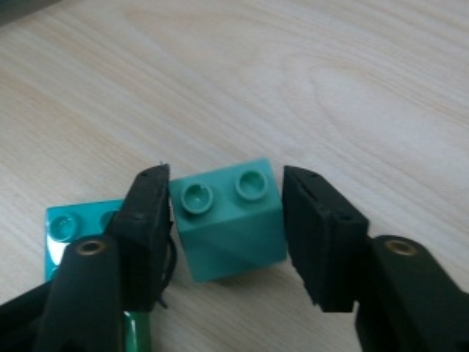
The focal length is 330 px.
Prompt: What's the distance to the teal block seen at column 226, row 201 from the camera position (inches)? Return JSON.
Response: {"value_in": 3.5}

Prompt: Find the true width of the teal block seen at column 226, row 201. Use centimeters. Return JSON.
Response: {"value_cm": 2.8}

